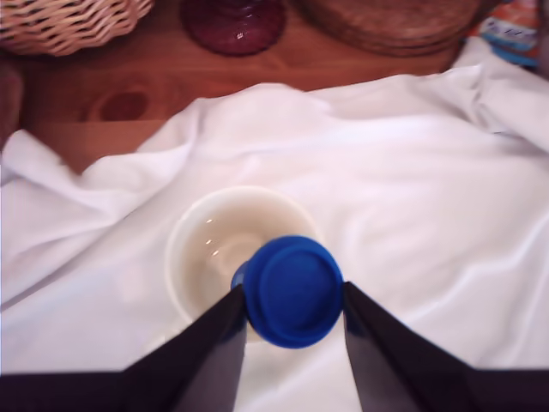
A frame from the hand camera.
Tell me the distance from the camera to the blue coffee capsule seen at (292, 289). (Unit: inches)
=> The blue coffee capsule seen at (292, 289) appears at a camera distance of 4.6 inches.
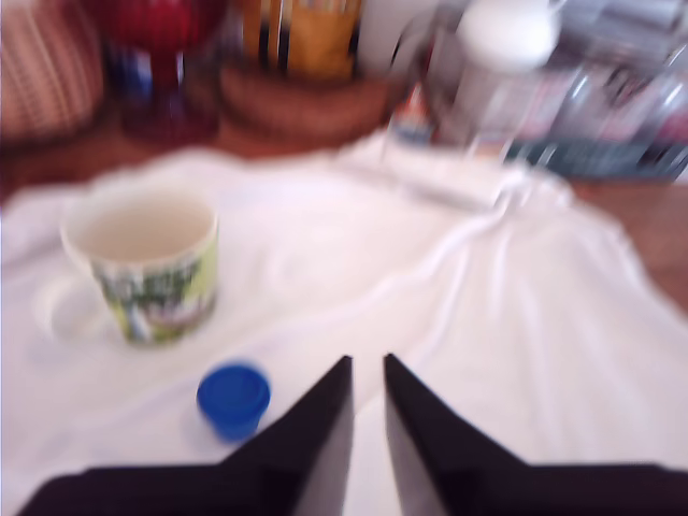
Tell me the distance from the camera to point (170, 398). (Unit: inches)
=> Point (170, 398) appears at a camera distance of 11.2 inches.
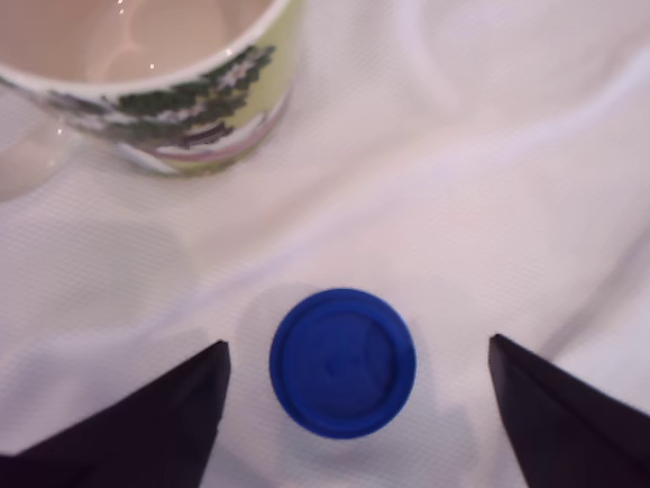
Tell me the distance from the camera to point (575, 160). (Unit: inches)
=> Point (575, 160) appears at a camera distance of 7.7 inches.
